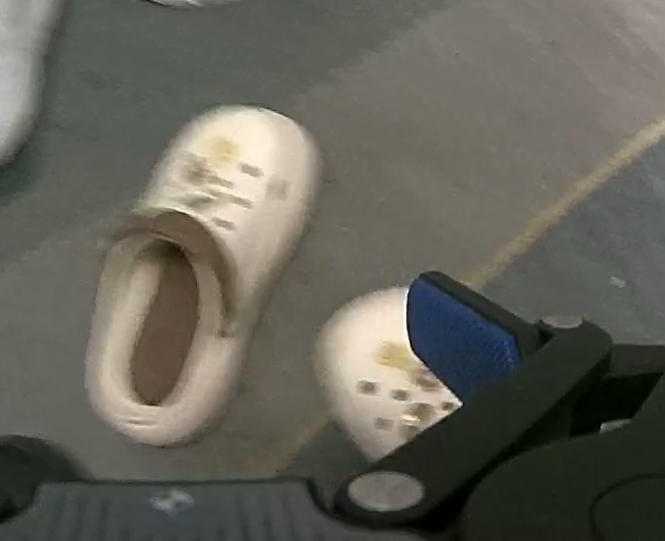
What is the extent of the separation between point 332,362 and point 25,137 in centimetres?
37.8

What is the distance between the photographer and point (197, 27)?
625 mm

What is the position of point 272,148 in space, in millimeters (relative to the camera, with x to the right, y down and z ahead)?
(-42, -86, 509)

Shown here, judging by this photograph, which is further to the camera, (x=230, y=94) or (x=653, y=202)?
(x=230, y=94)

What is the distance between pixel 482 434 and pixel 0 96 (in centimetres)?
63.2

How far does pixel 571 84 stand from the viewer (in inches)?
20.98

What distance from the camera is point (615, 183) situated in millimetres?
506

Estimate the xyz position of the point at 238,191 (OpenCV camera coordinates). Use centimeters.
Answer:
(-6.4, -5.4, 49.5)

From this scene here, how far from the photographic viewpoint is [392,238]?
533 millimetres

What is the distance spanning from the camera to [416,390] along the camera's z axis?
0.426 metres

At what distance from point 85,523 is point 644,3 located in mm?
599

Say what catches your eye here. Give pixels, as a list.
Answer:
- cream clog (202, 274)

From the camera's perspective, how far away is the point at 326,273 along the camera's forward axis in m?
0.536

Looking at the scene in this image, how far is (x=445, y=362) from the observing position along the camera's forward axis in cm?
12.0

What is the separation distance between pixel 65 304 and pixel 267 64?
0.862 feet

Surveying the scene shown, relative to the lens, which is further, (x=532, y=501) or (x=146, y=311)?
(x=146, y=311)

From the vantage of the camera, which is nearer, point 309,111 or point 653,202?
point 653,202

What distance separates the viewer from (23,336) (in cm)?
57.0
